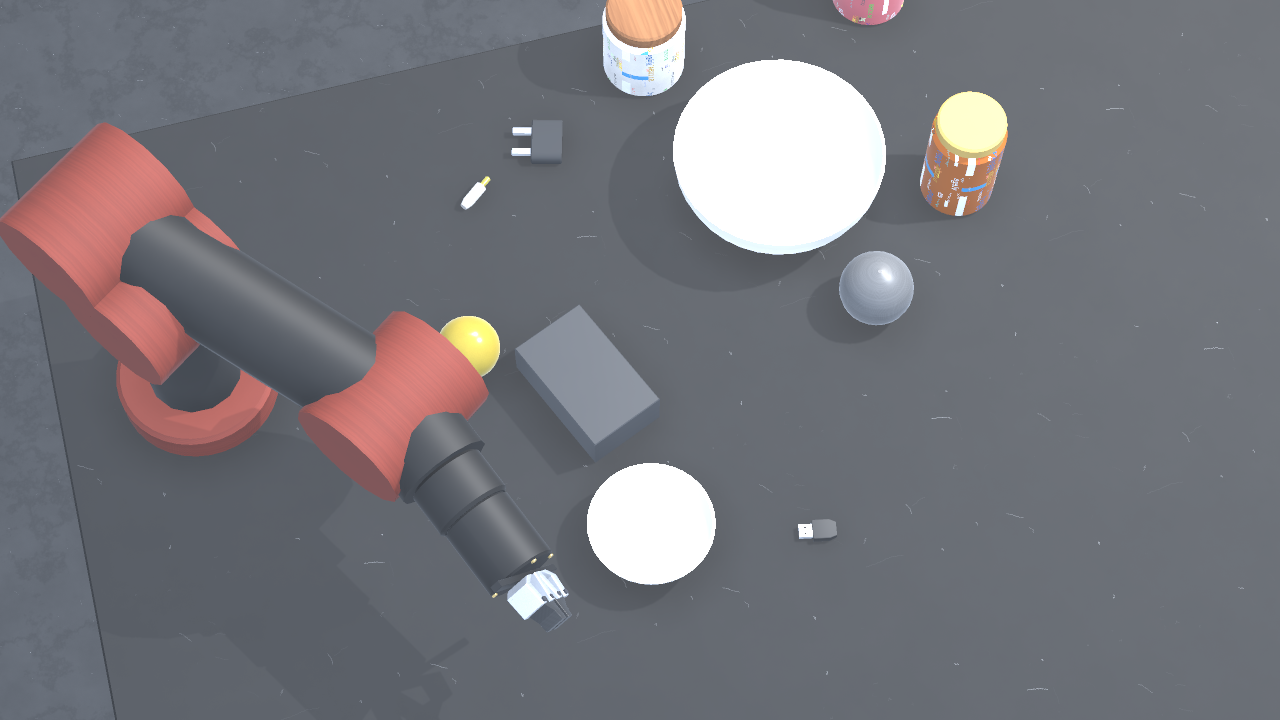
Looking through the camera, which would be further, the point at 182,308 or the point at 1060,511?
the point at 1060,511

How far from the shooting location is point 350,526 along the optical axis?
204.7 cm

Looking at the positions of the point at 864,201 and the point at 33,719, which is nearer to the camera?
the point at 864,201

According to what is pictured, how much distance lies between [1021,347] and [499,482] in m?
0.521

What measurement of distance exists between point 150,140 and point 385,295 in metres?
0.279

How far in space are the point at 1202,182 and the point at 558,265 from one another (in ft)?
1.986

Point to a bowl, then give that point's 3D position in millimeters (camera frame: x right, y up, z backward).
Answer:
(779, 156), at (130, 190, -2195)

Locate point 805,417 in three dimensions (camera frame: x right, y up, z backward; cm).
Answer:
(14.7, -5.1, -209.1)

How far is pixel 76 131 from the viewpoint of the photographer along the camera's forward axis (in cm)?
304.2

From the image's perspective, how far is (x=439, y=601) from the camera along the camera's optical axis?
2.019 meters

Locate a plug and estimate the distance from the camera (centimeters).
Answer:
(474,193), 217.1 centimeters

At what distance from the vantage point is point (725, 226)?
2.149 metres

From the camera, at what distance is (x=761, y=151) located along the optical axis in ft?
7.208

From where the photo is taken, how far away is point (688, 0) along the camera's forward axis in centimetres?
312.6

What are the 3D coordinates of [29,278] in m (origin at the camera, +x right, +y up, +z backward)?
(-0.768, 0.102, -2.954)

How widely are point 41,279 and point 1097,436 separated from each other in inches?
36.19

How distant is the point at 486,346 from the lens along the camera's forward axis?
206.5 centimetres

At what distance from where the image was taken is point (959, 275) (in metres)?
2.149

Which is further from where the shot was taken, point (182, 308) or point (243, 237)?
point (243, 237)
